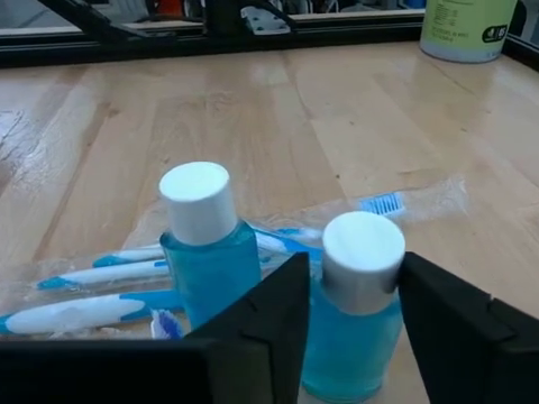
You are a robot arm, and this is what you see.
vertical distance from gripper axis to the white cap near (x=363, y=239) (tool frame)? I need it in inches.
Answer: Up 0.5 inches
